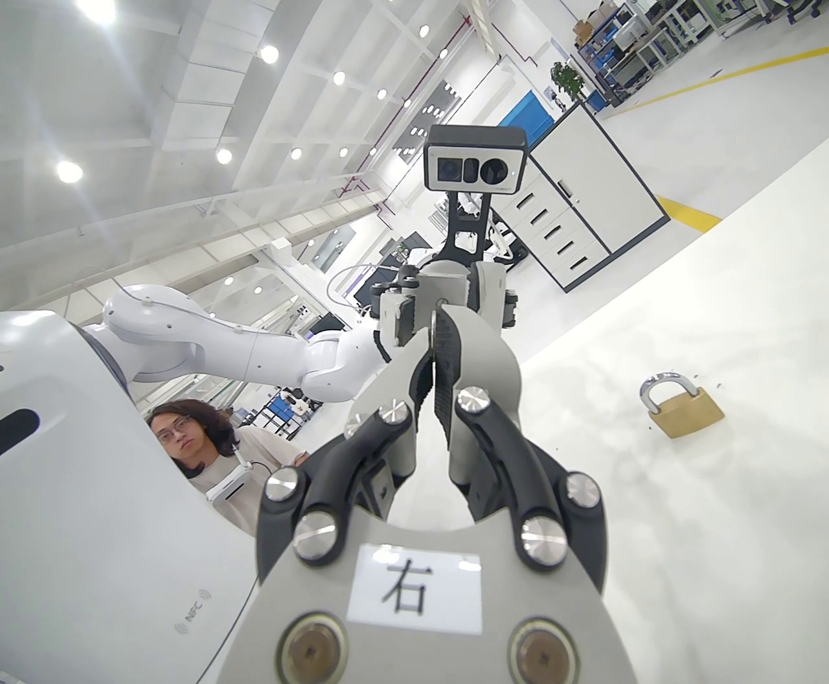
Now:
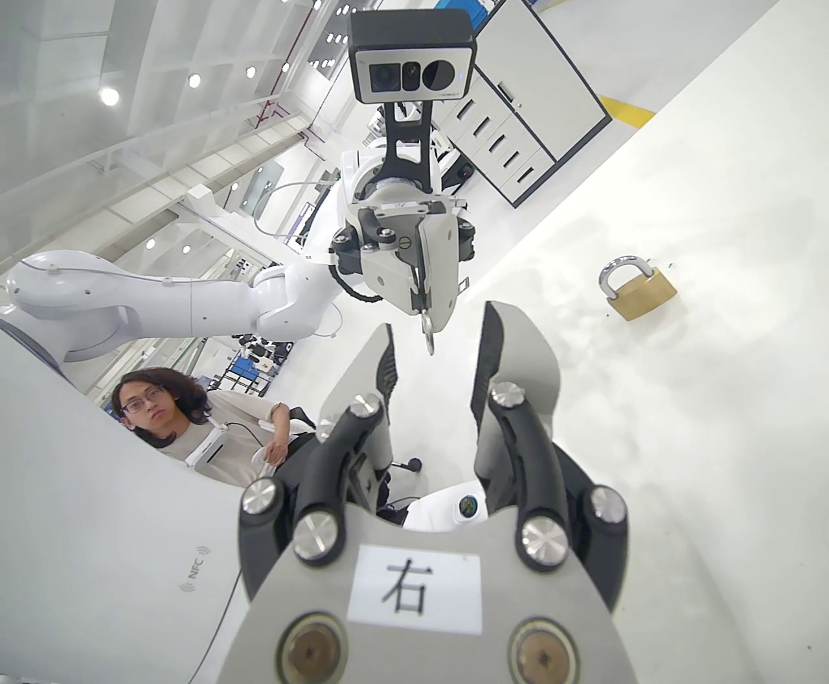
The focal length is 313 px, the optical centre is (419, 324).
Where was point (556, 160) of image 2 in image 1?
[610, 252]
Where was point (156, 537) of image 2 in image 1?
[166, 563]
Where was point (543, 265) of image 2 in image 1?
[587, 361]
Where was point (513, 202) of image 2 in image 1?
[564, 287]
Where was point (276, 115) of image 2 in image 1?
[358, 189]
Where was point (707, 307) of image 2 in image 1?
[755, 436]
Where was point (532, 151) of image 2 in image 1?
[586, 242]
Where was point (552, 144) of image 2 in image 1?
[608, 238]
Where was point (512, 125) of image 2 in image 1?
[569, 218]
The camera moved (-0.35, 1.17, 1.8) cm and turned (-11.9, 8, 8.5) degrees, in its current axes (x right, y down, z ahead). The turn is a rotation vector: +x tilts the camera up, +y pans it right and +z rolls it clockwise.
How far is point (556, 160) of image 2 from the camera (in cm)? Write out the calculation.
Match in image 1: (610, 252)
Lens distortion: small
With the camera's turn undone = (610, 252) rotated by (11.9, -8, -8.5) degrees = (549, 162)
Disparity in x = 549 − 556 = -7 px, too small to triangulate
Depth by eye ≈ 175.7 cm
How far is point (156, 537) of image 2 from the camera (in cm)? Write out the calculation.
Match in image 1: (166, 563)
Lens distortion: too large to triangulate
Depth by eye ≈ 26.6 cm
